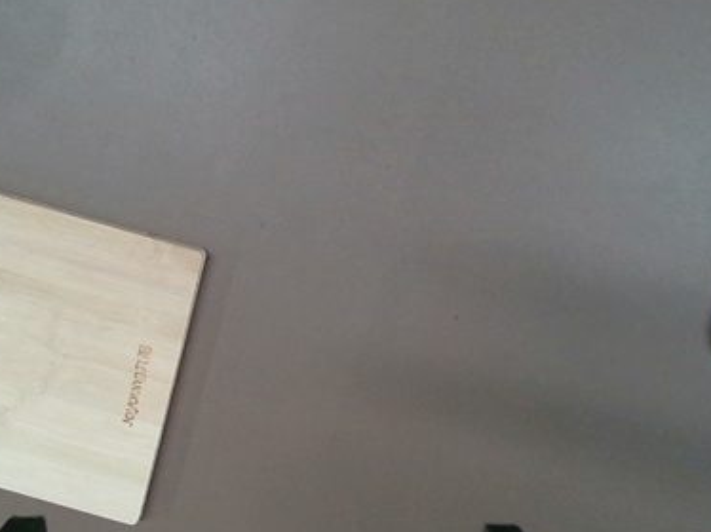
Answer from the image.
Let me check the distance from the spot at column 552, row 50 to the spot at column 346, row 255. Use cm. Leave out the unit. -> 21.2
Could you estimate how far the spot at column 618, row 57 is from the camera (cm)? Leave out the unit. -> 55.1
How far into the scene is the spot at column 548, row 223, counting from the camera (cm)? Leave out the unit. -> 57.0
